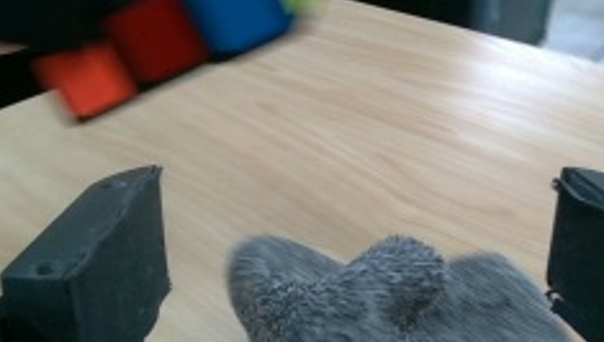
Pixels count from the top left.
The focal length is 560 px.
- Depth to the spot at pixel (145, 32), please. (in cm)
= 10.1
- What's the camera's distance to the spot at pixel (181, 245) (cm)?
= 31.8
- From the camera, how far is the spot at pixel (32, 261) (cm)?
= 6.8
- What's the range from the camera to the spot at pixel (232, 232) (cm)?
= 32.5
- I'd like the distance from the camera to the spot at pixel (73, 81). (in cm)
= 10.3
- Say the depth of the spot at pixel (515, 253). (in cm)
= 29.8
